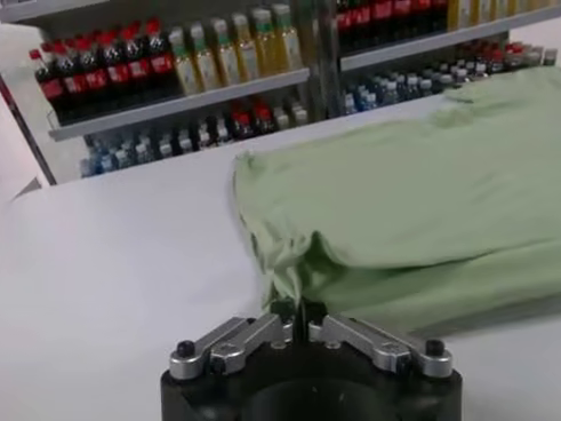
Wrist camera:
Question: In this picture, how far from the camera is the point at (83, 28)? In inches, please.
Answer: 54.6 inches.

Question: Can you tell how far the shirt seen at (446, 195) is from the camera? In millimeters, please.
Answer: 342 millimeters.

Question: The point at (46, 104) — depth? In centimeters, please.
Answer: 127.8 centimeters.

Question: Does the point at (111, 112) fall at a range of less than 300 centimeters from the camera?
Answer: Yes.

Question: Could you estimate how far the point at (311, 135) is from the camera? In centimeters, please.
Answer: 52.3 centimeters.

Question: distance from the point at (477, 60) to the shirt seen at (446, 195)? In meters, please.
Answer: 1.409 meters.

